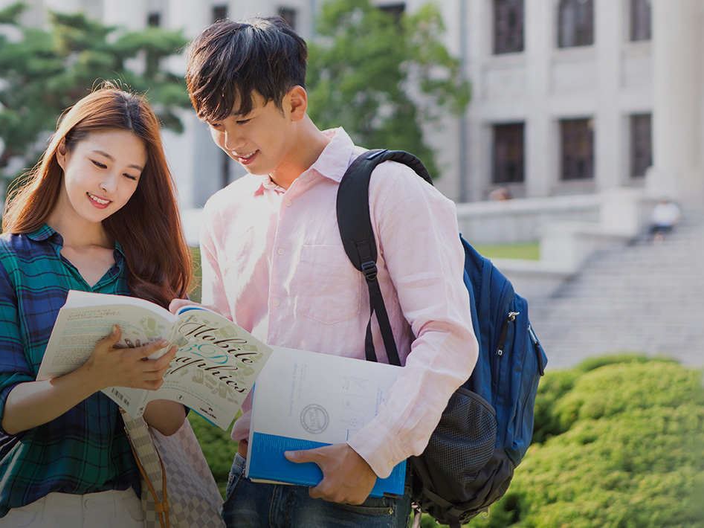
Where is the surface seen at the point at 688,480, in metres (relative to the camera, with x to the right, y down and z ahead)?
(1.29, 0.83, 4.07)

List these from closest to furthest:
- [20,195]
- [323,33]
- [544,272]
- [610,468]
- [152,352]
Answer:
1. [152,352]
2. [20,195]
3. [610,468]
4. [544,272]
5. [323,33]

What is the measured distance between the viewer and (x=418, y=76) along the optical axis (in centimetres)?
2333

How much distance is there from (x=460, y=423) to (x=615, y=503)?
2096 millimetres

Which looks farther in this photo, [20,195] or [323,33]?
[323,33]

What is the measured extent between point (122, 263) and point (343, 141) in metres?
0.61

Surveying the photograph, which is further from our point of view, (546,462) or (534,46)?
(534,46)

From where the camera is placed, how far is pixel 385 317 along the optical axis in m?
2.13

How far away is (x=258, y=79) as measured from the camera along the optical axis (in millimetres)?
2090

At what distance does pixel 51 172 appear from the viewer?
96.4 inches

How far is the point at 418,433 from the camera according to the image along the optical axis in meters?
2.03

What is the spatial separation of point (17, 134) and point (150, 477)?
20.0 meters

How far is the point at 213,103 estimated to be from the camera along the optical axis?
2.10 metres

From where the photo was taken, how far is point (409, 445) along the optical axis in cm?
204

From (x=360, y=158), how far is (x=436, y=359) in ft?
1.50

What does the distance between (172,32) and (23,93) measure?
310 cm

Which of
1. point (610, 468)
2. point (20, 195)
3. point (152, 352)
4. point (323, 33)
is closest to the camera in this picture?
point (152, 352)

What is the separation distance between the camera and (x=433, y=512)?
2.27 m

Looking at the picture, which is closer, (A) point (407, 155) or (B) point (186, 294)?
(A) point (407, 155)

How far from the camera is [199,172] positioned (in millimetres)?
24984

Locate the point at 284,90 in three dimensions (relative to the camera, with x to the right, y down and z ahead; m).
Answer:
(-0.13, -0.34, 2.14)

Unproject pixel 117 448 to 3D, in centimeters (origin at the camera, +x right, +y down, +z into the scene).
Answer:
(-50, 40, 242)

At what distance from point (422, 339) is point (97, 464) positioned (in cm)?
80
